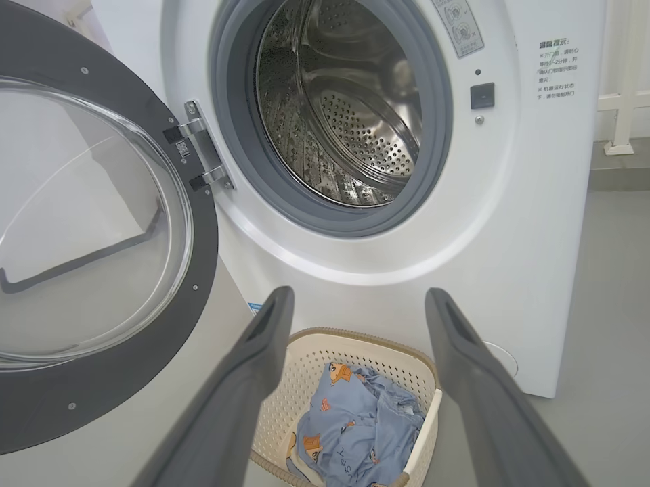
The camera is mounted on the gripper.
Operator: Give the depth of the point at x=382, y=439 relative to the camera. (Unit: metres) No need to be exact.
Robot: 0.43 m
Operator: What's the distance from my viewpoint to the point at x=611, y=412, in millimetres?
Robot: 434 mm
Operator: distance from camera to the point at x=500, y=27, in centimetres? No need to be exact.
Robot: 26 cm
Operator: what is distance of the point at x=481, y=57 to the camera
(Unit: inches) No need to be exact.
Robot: 11 in
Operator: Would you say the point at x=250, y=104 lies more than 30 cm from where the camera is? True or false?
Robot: true
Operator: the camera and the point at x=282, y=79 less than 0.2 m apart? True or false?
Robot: false
